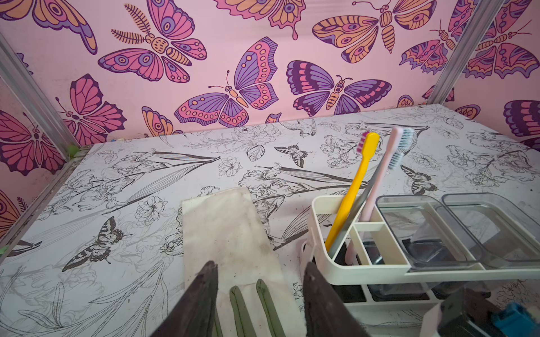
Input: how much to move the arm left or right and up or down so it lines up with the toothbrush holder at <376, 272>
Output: 10.2 centimeters right and 6.7 centimeters down.
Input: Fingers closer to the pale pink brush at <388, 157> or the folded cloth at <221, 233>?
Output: The pale pink brush.
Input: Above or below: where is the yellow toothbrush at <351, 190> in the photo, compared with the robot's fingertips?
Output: Above.
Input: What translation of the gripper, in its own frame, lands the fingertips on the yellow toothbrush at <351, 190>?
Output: 10.1 centimeters right, 3.0 centimeters down and 11.4 centimeters forward.
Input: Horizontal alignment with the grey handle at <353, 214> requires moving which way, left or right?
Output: Right.
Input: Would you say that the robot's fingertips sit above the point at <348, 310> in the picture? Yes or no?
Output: Yes.
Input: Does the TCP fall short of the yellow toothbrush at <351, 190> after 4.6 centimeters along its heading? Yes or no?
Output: Yes.
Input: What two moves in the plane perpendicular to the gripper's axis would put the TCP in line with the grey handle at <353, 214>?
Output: 10.2 centimeters right and 5.2 centimeters down.
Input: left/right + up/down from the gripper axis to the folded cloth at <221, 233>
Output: 6.4 centimeters left and 14.1 centimeters down.
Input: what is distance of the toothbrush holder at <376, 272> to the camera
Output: Approx. 16.7 centimeters.
